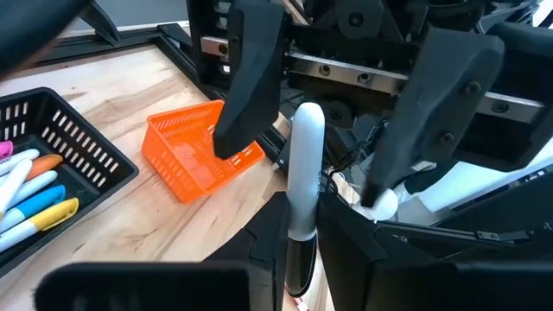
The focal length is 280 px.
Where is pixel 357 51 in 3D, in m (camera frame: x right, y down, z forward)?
(0.039, -0.053, 0.139)

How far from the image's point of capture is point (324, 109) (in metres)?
0.162

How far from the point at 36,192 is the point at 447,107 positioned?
31.4 cm

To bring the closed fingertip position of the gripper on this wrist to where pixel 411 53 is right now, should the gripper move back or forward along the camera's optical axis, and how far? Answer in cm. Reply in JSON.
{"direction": "forward", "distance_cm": 2.1}

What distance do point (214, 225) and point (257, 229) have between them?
12.11 inches

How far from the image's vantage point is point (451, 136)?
0.404 ft

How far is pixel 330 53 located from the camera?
0.144 m

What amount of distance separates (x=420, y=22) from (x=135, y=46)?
1.483 feet

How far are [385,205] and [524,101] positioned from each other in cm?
35.3

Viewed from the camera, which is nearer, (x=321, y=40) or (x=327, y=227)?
(x=327, y=227)

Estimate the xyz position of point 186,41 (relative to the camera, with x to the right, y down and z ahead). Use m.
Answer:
(-0.174, -0.220, 0.526)

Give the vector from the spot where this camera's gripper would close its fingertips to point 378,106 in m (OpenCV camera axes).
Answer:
(0.045, -0.047, 0.043)

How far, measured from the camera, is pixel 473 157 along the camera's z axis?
0.446 ft

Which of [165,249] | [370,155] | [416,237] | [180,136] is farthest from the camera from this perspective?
[416,237]

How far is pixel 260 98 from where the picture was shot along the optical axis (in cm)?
11.8

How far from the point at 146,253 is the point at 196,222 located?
0.242 feet

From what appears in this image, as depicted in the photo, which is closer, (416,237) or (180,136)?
(180,136)

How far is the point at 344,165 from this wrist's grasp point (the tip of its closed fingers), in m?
0.408

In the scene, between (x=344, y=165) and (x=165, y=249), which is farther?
(x=344, y=165)

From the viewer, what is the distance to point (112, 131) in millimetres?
336

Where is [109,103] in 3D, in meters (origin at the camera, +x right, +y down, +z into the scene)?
(-0.216, -0.070, 0.355)

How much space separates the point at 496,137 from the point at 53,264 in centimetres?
32.3

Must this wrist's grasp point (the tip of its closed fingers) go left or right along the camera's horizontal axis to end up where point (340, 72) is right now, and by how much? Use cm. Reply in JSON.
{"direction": "right", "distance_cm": 2.2}

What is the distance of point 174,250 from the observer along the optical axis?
0.307 metres

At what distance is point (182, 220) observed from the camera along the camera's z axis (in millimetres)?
334

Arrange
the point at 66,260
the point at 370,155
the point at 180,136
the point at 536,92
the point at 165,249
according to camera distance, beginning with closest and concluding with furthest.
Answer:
the point at 536,92 < the point at 66,260 < the point at 165,249 < the point at 180,136 < the point at 370,155

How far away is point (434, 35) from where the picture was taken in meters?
0.107
